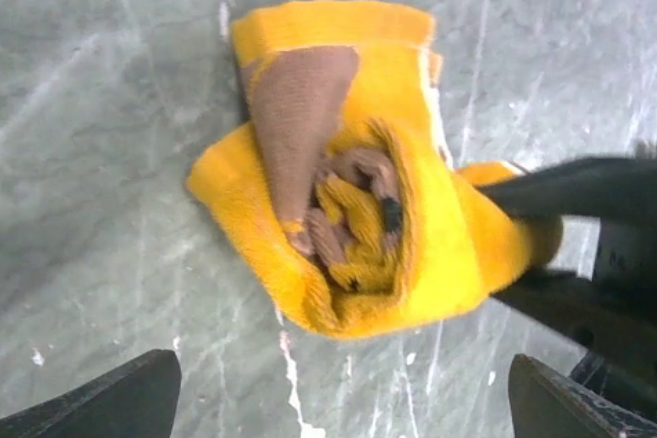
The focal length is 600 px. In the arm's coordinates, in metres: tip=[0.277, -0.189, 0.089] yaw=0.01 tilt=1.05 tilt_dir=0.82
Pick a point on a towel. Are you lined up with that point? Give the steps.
Towel: at (378, 248)
Where the gripper would land if it went straight down: (155, 308)
Offset right in the image ≈ 0.038 m
Offset up in the image ≈ 0.023 m
Image right, in the arm's axes = (cos(yaw), sin(yaw)) = (cos(0.01), sin(0.01)) = (1.000, 0.010)
Image up, in the arm's axes = (-sin(yaw), cos(yaw)) = (-0.010, 1.000)
Move = offset right · image right + offset up · image up = 0.038 · (1.000, 0.010) + 0.023 · (-0.010, 1.000) = (0.038, 0.023) m
Target = tip + move = (0.277, -0.189) + (0.038, 0.023) = (0.315, -0.166) m
Distance to move = √(0.038² + 0.023²) = 0.044 m
Lined up (within 0.02 m)? 0.044 ≥ 0.02, so no
